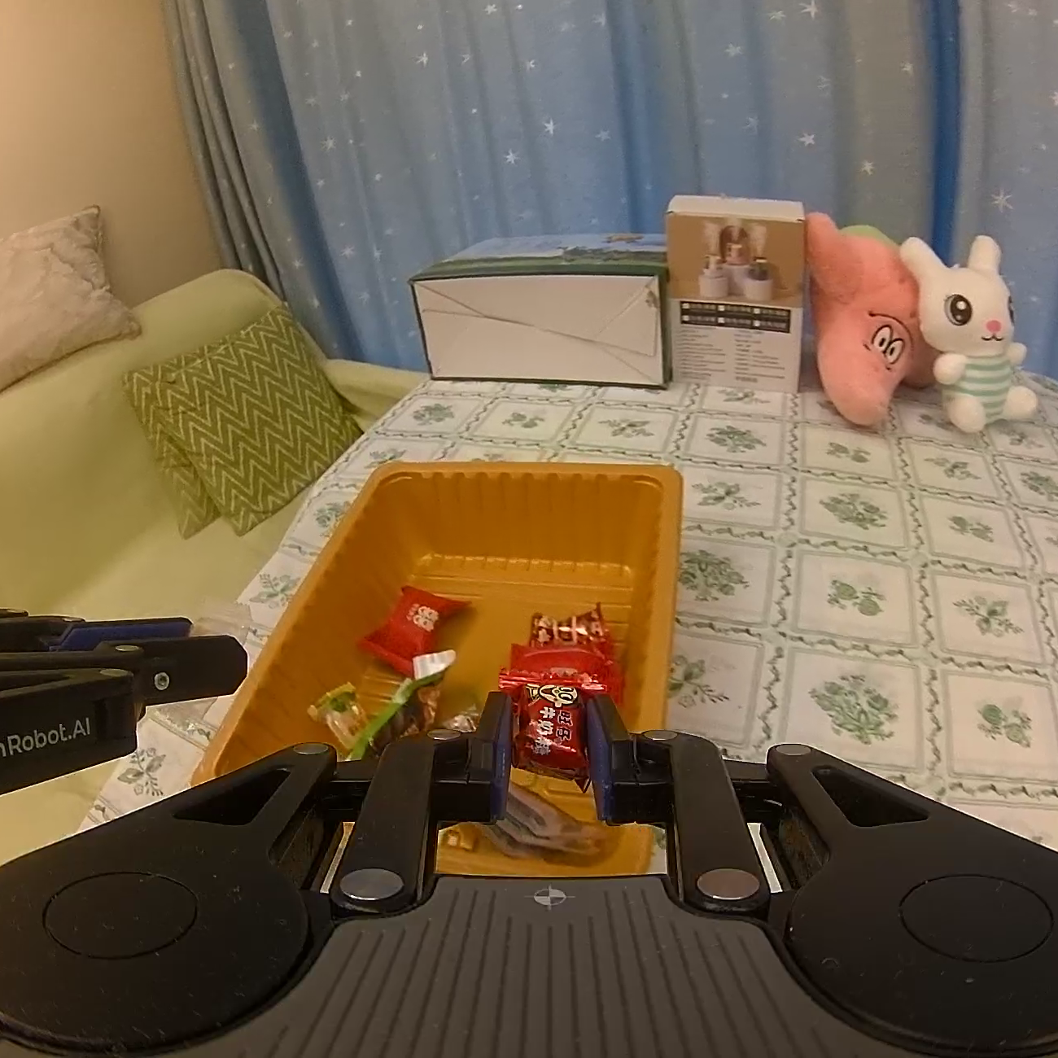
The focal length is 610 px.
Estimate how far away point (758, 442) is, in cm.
51.0
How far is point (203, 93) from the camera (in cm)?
95.7
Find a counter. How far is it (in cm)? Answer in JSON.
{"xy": [957, 570], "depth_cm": 36.7}
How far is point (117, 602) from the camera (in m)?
1.004
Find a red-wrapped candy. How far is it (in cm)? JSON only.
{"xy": [548, 725], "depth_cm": 13.8}
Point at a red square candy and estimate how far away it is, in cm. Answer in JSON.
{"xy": [413, 629], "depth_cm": 36.6}
